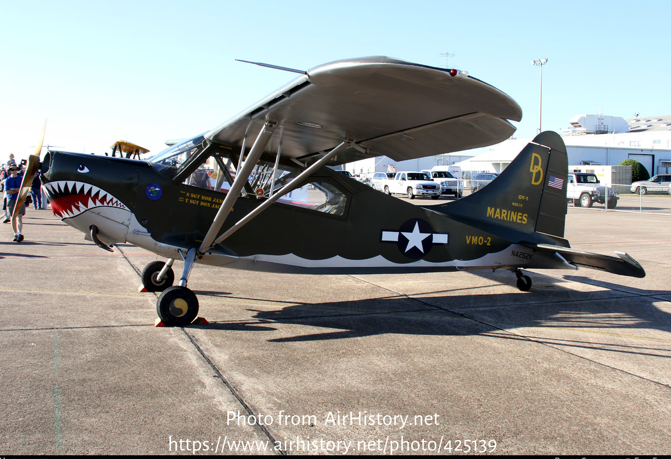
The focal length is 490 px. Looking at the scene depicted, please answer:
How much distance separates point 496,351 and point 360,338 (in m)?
1.44

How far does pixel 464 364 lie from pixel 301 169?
378 centimetres

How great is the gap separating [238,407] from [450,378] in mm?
1881

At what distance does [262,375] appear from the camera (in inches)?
165

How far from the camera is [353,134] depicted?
576cm

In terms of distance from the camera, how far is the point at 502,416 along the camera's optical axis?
11.8ft

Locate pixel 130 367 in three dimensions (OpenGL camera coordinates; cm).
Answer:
(-179, -121, -423)

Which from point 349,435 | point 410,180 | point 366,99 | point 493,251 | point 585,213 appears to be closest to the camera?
point 349,435

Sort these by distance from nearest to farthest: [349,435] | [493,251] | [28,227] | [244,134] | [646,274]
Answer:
[349,435] < [244,134] < [493,251] < [646,274] < [28,227]

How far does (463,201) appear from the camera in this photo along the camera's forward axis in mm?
7899

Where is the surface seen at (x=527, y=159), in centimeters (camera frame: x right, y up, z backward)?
(321, 117, -813)

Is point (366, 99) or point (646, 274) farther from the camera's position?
point (646, 274)

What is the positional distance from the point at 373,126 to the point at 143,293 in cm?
415

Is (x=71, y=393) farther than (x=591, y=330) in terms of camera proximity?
No

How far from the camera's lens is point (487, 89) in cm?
388

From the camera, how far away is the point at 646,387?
4274 mm

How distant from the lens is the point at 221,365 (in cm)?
440

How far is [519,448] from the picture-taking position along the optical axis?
3145 mm

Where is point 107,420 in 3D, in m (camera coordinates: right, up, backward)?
(-1.55, -1.30, -3.29)

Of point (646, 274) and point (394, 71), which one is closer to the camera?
point (394, 71)

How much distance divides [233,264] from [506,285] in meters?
5.04

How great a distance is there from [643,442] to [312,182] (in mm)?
4764

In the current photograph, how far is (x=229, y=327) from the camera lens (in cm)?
556
